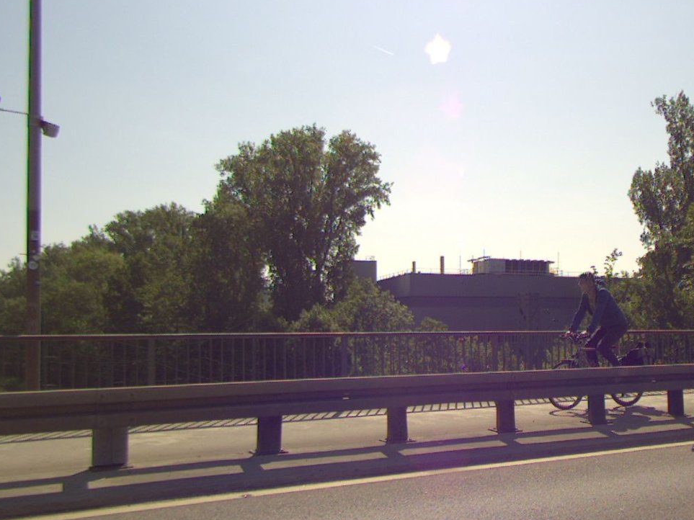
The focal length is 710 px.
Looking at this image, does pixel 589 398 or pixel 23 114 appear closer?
pixel 589 398

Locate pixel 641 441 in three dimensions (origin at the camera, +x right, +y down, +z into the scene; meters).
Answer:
(3.23, 1.92, 7.32)

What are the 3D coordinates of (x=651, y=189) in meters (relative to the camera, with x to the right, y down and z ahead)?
(33.22, -7.49, 73.70)

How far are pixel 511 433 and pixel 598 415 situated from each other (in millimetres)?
1324

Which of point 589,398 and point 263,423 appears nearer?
point 263,423

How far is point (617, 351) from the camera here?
31.2ft

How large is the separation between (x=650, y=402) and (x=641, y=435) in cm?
251

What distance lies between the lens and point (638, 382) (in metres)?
8.07

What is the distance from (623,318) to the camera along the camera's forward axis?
960 centimetres

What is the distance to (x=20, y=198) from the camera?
892 centimetres

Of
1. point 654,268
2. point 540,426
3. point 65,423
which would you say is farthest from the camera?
point 654,268

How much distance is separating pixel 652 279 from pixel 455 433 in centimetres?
4503

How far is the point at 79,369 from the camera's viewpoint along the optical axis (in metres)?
8.72

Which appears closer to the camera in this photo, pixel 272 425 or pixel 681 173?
pixel 272 425

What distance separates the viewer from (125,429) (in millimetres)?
6054

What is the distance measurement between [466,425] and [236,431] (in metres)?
2.62

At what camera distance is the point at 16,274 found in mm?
8708

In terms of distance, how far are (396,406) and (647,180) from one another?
2928 inches

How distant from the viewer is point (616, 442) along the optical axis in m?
7.22

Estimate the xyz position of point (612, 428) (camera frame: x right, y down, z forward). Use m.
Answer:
(3.04, 1.86, 7.70)

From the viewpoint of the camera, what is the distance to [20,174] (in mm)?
8929

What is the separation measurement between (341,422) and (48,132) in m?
4.77

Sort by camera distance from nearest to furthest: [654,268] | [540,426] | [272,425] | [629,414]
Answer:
1. [272,425]
2. [540,426]
3. [629,414]
4. [654,268]
